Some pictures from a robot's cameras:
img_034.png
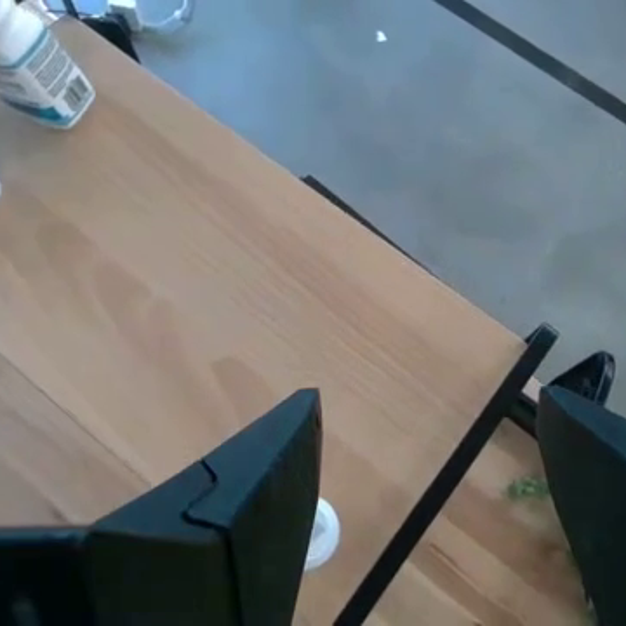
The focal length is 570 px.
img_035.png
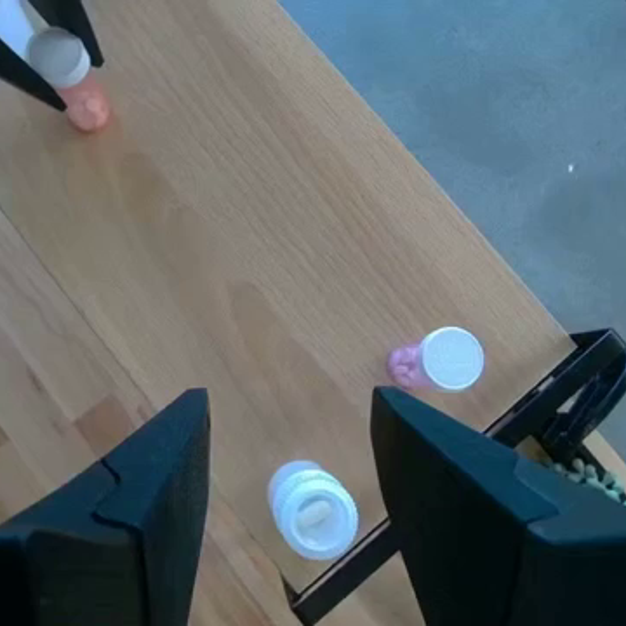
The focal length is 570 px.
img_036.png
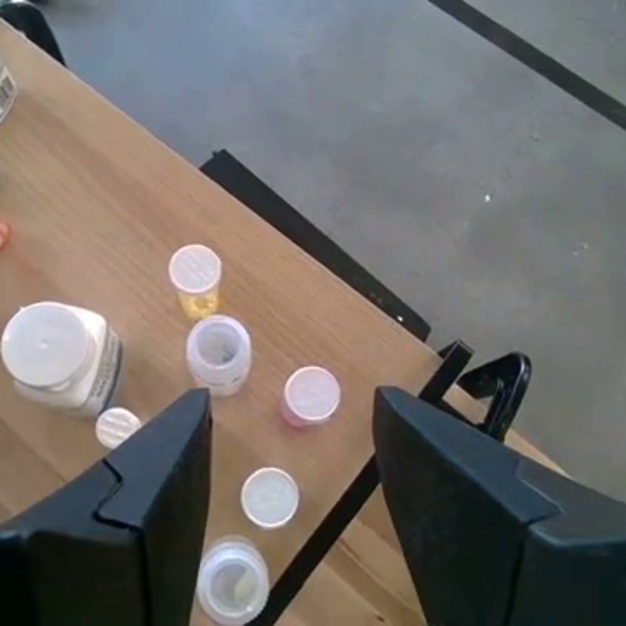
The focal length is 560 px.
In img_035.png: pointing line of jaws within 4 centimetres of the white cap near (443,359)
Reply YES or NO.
NO
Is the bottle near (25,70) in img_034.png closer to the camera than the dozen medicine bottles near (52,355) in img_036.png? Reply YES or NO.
NO
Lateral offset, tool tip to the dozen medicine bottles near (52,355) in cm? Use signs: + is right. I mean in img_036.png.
-9.8
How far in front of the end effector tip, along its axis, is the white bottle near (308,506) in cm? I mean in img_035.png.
8.9
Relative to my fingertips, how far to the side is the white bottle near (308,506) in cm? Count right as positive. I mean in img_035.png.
1.3
